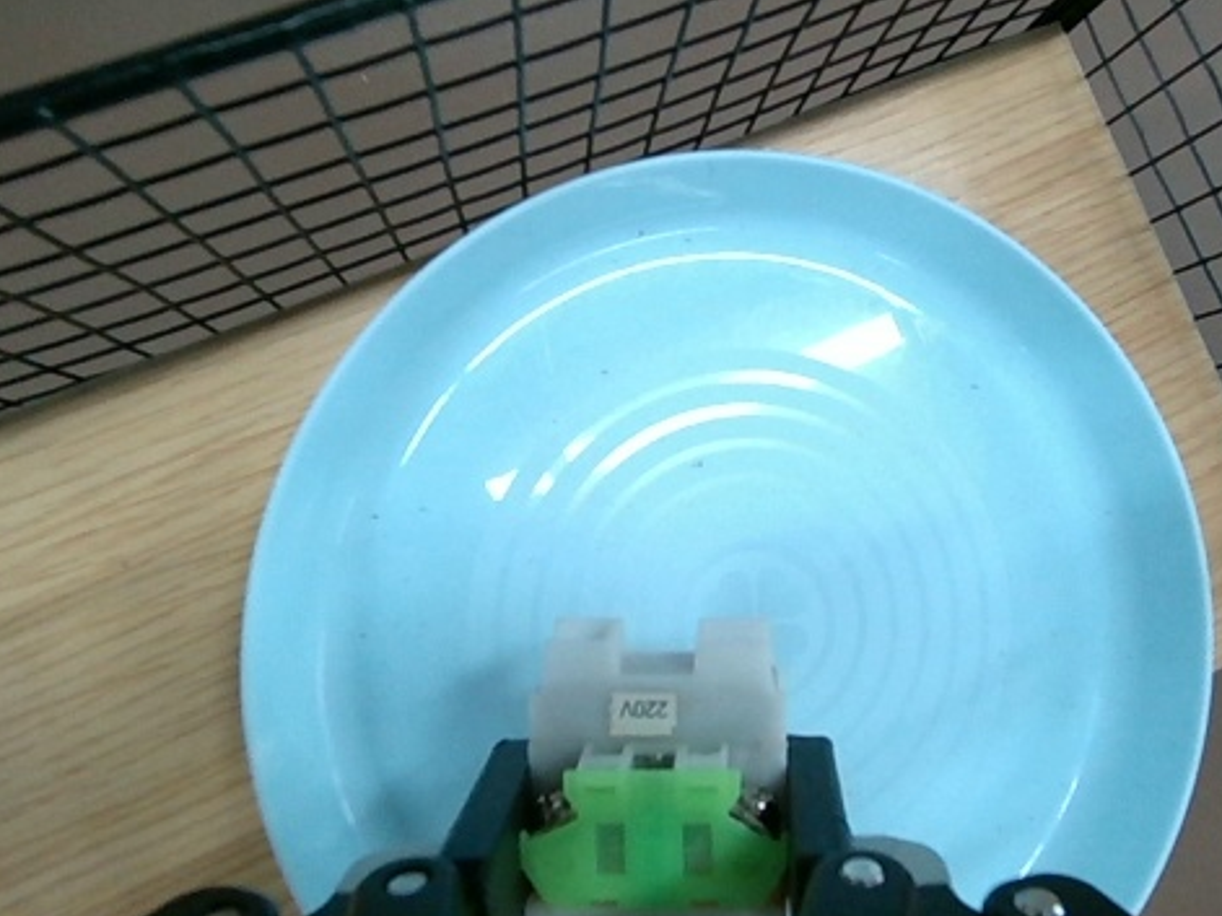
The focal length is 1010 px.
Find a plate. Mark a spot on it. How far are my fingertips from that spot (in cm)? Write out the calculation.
Where the fingertips would meet: at (663, 796), depth ~ 16.4 cm
Plate: at (704, 385), depth ~ 20.9 cm
Forward = object depth - fingertip depth = 20.9 - 16.4 = 4.5 cm
Right of the fingertips ~ 0.6 cm
Down from the fingertips ~ -6.9 cm
Straight-line distance = sqrt(forward**2 + right**2 + down**2) = sqrt(4.5**2 + 0.6**2 + (-6.9)**2) = 8.3 cm
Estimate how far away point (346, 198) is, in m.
0.198
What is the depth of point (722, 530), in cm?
20.7
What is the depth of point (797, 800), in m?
0.139
